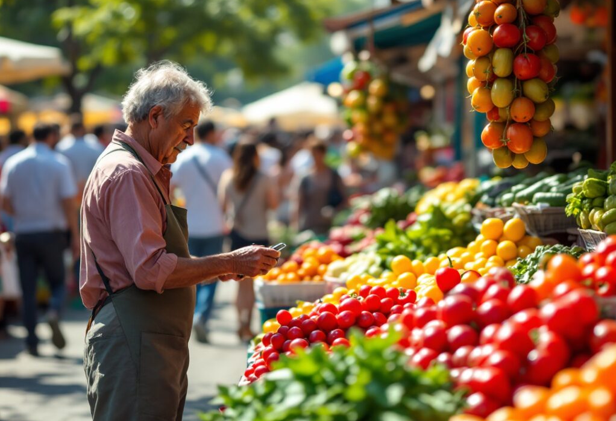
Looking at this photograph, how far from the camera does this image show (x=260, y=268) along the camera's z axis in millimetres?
3423

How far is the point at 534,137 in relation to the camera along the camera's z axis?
388 cm

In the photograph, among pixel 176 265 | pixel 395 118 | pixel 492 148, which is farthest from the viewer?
pixel 395 118

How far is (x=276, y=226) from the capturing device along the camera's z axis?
15.8 metres

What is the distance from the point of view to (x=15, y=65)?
10.8 m

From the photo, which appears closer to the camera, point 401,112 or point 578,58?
point 401,112

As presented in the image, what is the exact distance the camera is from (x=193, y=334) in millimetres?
9422

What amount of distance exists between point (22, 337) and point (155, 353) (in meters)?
6.69

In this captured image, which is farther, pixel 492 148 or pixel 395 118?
pixel 395 118

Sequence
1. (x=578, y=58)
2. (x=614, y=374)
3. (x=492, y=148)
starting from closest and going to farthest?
(x=614, y=374)
(x=492, y=148)
(x=578, y=58)

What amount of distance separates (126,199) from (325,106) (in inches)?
839

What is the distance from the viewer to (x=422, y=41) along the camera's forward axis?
34.4 ft

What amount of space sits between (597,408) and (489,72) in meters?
2.08

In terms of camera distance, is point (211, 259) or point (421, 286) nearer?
point (211, 259)

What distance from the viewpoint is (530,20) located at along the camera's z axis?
3.80 meters

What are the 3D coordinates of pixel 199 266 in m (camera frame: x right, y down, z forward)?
(-0.44, 0.23, 3.26)

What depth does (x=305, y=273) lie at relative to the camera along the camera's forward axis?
6.00 metres

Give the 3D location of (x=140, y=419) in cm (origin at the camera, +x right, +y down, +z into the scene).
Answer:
(-66, 83, 321)

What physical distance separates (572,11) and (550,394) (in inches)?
225

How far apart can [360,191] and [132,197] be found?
11.0m

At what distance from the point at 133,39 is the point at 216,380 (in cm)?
1389

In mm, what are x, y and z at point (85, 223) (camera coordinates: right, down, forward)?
(-910, 52, 3321)

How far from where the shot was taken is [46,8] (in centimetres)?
2999
